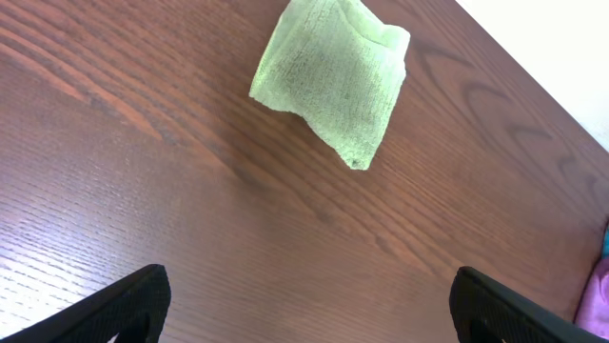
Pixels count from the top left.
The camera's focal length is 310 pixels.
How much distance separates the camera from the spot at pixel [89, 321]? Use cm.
roughly 6.4 cm
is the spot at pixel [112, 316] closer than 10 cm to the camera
yes
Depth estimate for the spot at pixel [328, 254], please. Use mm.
roughly 323 mm
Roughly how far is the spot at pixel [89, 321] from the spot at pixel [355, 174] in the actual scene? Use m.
roughly 0.294 m
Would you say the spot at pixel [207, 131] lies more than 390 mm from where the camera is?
no
